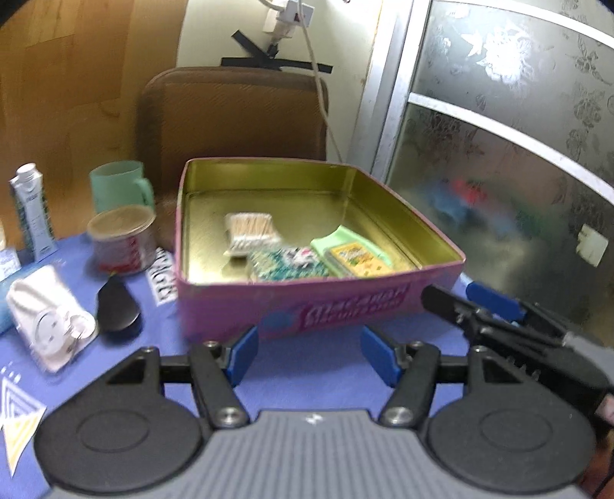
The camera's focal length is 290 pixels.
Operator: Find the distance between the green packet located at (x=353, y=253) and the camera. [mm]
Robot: 354 mm
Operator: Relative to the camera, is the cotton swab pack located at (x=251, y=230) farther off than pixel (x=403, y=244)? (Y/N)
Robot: N
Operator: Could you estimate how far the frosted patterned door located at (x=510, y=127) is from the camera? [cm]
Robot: 38.0 cm
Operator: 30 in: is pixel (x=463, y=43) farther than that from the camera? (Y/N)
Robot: N
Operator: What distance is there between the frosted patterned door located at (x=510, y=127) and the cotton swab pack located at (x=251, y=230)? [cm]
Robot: 47.6 cm
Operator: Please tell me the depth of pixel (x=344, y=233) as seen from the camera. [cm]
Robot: 39.2 cm
